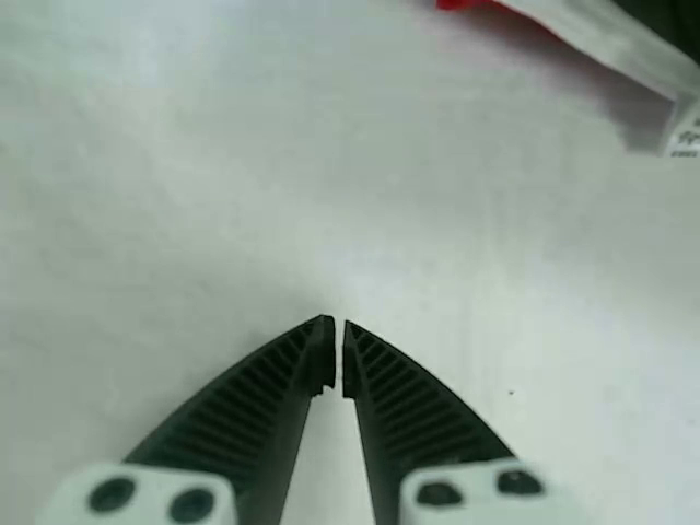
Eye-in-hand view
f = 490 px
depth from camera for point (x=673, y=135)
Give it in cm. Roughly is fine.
13 cm

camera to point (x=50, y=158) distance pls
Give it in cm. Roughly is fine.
12 cm

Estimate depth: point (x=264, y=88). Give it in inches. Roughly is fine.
5 in

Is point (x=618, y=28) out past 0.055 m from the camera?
Yes

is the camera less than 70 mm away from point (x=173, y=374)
No

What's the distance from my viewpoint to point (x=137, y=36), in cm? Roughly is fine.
13 cm

